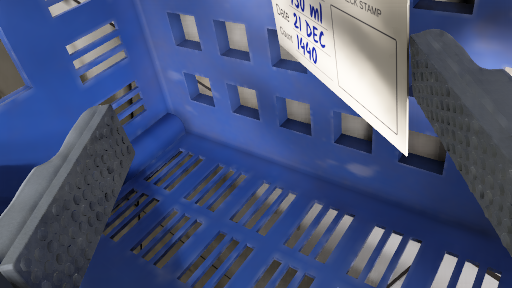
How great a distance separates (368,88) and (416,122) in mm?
83

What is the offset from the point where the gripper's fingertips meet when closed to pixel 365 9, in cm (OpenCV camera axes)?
(3.6, -3.0, 0.1)

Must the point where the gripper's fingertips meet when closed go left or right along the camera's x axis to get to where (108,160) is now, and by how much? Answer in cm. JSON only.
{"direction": "left", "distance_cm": 4.8}

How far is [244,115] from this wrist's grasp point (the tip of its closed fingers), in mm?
174

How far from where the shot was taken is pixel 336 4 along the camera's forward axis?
16.6cm

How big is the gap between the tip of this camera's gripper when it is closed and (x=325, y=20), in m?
0.058

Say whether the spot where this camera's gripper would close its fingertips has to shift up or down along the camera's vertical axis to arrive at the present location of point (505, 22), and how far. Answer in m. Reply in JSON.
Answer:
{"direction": "up", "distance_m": 0.035}

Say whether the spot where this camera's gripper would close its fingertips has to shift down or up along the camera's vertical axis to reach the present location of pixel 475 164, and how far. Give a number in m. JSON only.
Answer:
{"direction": "down", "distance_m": 0.020}

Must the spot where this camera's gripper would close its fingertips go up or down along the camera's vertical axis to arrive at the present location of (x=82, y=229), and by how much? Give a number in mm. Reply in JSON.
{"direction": "down", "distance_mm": 38}

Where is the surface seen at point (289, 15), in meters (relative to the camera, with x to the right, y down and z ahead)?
(0.017, -0.066, 0.222)

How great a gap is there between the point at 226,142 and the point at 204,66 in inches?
2.71

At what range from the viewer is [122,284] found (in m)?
0.259

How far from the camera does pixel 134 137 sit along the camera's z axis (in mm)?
346

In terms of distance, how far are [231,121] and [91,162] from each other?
0.210 metres

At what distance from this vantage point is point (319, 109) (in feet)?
0.888

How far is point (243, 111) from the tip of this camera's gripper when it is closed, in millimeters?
179

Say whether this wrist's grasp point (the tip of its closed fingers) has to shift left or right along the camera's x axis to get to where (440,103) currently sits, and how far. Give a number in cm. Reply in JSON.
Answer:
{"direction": "right", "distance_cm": 4.6}

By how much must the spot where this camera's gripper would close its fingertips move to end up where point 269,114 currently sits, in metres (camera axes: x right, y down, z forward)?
(0.008, -0.005, 0.156)

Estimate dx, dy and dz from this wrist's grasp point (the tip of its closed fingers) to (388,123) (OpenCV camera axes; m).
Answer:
(0.048, 0.008, 0.014)

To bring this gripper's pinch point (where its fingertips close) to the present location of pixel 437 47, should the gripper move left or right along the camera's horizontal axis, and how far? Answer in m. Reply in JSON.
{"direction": "right", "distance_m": 0.049}
